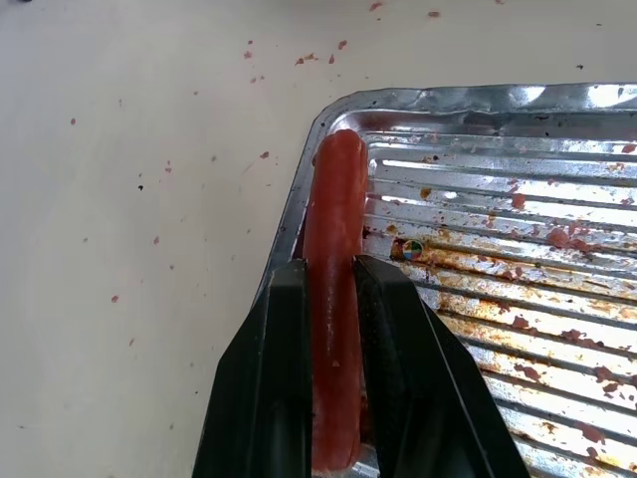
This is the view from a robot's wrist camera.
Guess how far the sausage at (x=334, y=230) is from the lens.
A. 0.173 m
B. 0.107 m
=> B
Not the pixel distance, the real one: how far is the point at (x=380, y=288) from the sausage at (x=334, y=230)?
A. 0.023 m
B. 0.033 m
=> B
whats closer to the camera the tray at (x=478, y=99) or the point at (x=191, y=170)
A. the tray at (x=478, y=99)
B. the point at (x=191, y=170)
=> A
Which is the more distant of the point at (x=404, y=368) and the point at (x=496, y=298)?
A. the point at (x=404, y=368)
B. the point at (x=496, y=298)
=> B
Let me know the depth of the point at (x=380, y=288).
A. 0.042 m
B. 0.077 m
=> B
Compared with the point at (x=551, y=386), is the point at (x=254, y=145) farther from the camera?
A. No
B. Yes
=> B
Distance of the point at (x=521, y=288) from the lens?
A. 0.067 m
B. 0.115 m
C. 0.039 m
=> B
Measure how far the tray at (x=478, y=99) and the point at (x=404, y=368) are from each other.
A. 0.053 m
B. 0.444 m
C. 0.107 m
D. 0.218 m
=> C
